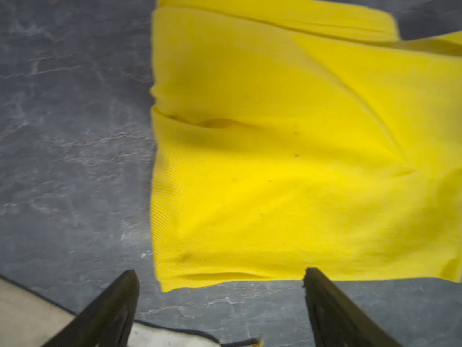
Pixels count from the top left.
In its own frame, the gripper should go toward the cloth seen at 322,127 by 94 millimeters right and 43 millimeters up.
Along the camera's viewing axis, the cloth seen at 322,127 is 171 millimeters out.
